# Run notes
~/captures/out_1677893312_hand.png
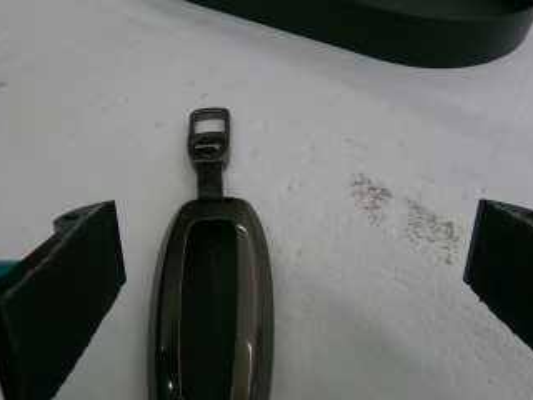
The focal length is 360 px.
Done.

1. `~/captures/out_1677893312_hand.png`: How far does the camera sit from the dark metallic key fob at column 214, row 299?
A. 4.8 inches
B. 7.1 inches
A.
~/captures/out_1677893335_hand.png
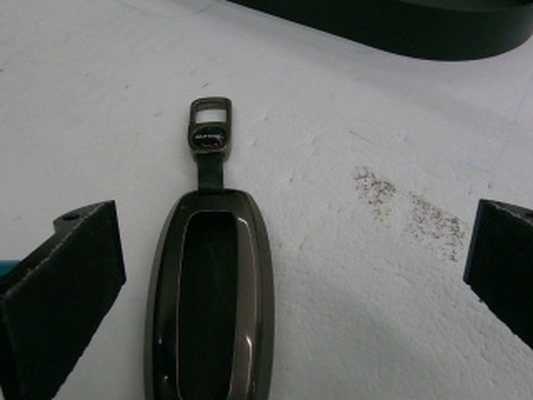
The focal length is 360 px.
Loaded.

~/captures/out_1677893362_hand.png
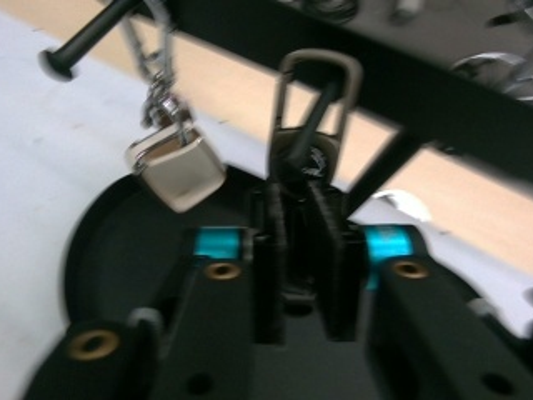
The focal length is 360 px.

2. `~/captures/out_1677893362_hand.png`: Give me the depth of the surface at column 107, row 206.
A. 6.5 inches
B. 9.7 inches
B.
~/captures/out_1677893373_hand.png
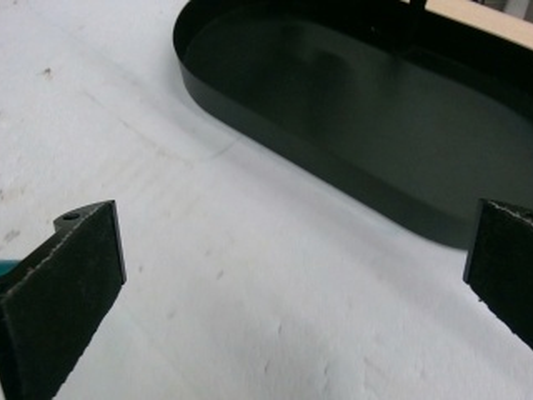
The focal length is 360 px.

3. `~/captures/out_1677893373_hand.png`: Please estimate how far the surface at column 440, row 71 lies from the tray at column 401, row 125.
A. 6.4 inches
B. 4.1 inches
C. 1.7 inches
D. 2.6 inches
D.
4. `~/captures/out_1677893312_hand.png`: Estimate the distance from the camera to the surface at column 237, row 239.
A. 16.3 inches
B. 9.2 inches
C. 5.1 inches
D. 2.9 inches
C.
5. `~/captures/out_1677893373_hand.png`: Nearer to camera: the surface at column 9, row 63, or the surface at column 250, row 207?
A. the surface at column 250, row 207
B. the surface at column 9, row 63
A.
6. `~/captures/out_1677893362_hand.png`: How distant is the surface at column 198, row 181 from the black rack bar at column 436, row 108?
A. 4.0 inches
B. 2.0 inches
A.
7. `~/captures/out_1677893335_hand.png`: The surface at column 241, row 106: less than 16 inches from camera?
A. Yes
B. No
A.
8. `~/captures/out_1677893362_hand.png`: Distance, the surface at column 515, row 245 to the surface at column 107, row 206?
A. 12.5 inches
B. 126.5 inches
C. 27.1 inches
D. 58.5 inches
A.
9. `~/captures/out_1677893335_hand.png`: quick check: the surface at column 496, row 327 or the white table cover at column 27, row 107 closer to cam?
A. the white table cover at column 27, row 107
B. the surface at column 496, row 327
B.
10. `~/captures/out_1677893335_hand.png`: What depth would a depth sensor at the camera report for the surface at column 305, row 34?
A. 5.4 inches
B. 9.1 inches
B.
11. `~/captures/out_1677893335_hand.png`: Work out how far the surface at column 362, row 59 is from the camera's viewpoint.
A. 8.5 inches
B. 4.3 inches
A.
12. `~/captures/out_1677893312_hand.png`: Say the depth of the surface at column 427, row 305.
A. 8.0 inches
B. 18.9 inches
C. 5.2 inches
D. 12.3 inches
C.
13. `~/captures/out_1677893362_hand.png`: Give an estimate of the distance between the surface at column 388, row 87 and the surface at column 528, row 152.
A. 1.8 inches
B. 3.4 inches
A.
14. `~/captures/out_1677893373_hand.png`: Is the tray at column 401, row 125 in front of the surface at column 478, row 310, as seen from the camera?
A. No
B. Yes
A.
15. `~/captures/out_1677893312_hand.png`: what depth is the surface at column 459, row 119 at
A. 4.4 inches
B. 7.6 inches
B.
